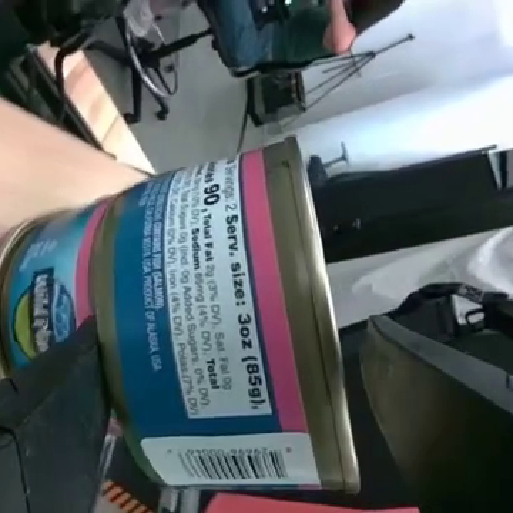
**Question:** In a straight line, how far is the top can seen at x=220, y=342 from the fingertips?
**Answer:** about 1.7 cm

